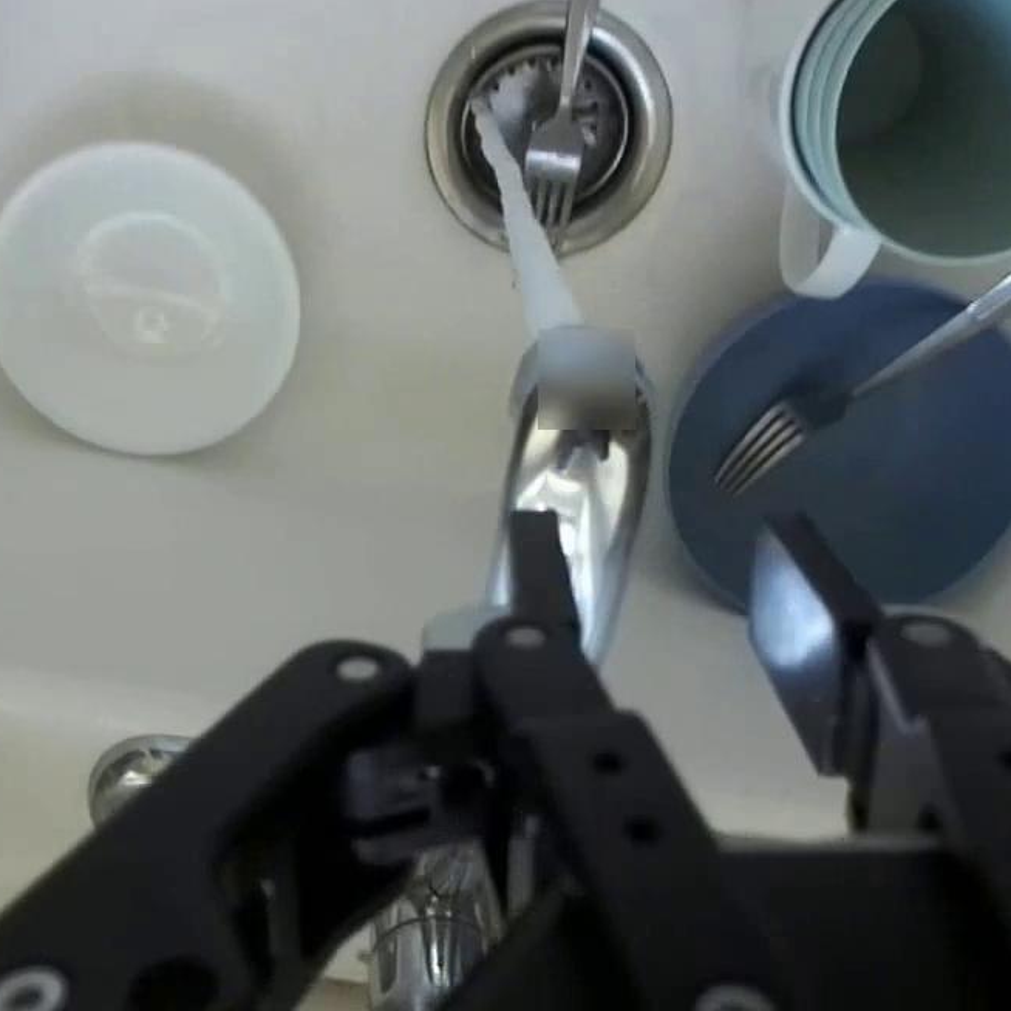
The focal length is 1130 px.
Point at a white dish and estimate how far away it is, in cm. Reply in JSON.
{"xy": [135, 263], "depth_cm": 50.0}
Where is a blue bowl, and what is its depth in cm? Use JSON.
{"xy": [905, 479], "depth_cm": 54.9}
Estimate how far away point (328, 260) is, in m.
0.532
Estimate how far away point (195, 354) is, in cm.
51.2
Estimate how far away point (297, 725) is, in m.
0.110
